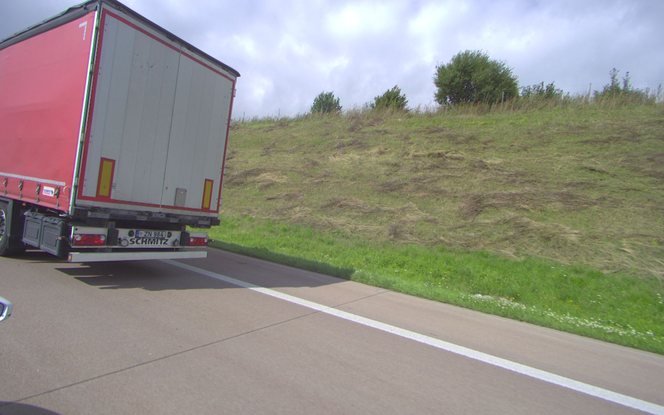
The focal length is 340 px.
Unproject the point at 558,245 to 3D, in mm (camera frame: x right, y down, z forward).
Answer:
(7507, 929, 11412)

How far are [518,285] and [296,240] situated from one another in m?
8.29

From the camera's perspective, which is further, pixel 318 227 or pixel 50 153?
pixel 318 227

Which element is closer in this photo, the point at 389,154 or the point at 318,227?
the point at 318,227

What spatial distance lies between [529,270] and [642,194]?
21.5 feet

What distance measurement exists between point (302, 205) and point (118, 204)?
13.5 meters

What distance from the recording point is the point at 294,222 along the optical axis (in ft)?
52.8

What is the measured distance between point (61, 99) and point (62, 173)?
3.53ft

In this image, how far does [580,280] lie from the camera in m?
9.80

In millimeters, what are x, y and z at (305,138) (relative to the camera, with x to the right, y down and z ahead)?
(-2251, -6096, 27589)

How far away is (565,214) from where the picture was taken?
1277 cm

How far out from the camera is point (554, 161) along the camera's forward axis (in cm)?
1628

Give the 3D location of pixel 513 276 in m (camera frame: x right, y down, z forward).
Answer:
(5.32, 1.69, 10.08)

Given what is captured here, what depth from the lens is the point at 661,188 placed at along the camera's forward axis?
511 inches

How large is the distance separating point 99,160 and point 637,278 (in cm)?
1289

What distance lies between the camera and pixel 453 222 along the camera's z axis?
13.7 metres

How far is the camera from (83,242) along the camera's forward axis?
449cm

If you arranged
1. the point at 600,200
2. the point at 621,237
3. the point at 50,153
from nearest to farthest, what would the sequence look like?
the point at 50,153 → the point at 621,237 → the point at 600,200

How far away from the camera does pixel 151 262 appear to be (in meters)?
5.92

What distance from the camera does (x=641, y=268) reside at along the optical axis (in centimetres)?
990

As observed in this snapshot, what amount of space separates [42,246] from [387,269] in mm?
8445

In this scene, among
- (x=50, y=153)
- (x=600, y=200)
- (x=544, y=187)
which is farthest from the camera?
(x=544, y=187)

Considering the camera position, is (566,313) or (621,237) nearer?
(566,313)
